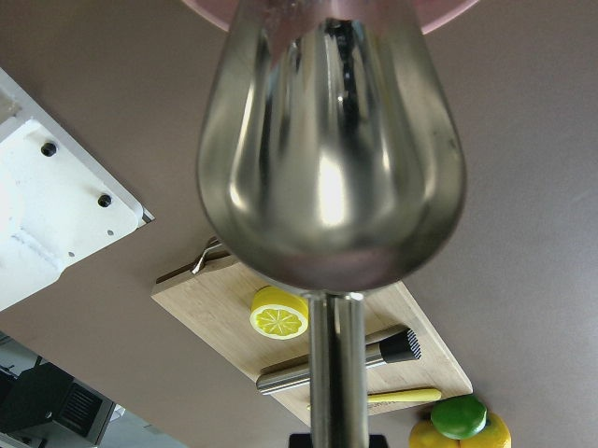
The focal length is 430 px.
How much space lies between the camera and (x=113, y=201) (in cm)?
38.5

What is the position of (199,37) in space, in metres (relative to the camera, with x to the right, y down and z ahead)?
(-0.070, -0.129, 0.302)

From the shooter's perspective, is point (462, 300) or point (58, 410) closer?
point (462, 300)

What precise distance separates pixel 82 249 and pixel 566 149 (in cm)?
44.0

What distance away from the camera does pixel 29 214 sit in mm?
404

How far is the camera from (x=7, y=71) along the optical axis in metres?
0.329

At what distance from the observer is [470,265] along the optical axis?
0.420 m

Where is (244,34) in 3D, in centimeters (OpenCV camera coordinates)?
(-1.9, -6.5, 14.8)

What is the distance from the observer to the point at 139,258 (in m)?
0.451

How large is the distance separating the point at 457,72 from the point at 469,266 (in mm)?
197

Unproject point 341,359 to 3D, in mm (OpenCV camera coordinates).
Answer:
(13, 44, 137)

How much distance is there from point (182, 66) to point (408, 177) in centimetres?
23.6

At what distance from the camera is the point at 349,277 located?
5.45 inches

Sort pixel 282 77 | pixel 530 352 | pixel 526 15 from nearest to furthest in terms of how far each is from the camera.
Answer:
pixel 282 77 → pixel 526 15 → pixel 530 352

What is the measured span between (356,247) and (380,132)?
3.7 centimetres

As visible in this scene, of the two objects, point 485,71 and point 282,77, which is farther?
point 485,71

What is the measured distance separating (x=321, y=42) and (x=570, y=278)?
40.1 cm

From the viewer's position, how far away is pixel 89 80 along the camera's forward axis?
0.329m

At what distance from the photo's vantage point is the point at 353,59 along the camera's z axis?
0.132 metres

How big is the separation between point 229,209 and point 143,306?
1.330 ft

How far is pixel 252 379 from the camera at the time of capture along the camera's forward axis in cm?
55.0

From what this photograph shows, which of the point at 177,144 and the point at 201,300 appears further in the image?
the point at 201,300

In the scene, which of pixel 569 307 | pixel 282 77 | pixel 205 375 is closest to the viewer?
pixel 282 77
